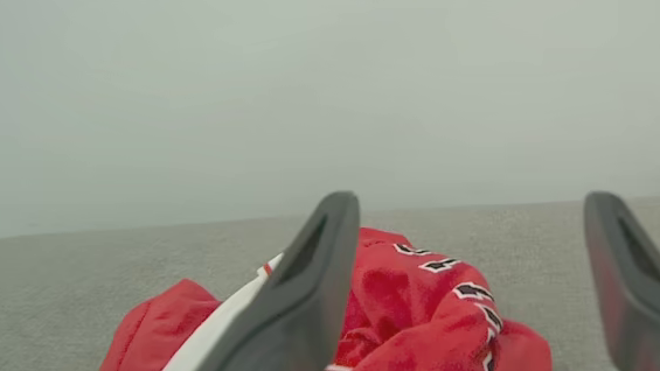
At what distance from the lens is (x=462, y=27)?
0.58 m

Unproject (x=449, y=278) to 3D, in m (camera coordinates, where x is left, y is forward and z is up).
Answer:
(-0.054, 0.256, -0.042)

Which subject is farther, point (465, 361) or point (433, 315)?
point (433, 315)

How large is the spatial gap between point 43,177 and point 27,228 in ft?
0.34

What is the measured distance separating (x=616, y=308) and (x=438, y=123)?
0.56 metres

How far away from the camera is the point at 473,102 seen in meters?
0.60

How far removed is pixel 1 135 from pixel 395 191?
54.8cm

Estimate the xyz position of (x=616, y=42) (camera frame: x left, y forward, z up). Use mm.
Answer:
(-284, 524, 146)

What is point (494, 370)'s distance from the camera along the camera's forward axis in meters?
0.22

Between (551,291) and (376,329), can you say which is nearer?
(376,329)

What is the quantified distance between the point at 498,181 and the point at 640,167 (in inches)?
6.28

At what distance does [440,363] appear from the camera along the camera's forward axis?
0.699 ft

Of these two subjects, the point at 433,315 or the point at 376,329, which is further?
the point at 376,329

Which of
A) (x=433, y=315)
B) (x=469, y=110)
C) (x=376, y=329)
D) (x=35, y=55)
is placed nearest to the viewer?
(x=433, y=315)

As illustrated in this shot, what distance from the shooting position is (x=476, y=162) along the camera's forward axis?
24.91 inches

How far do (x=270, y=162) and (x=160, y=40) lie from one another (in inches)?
7.36

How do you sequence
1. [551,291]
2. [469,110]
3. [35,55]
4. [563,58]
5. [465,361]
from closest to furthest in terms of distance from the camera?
[465,361] < [551,291] < [563,58] < [469,110] < [35,55]

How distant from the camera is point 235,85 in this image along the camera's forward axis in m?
0.70

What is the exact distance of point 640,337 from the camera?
0.07 meters

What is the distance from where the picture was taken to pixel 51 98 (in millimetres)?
812

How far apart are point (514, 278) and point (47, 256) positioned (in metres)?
0.46

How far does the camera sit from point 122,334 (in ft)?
1.12

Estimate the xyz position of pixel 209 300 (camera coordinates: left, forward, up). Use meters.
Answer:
(0.071, 0.372, -0.070)
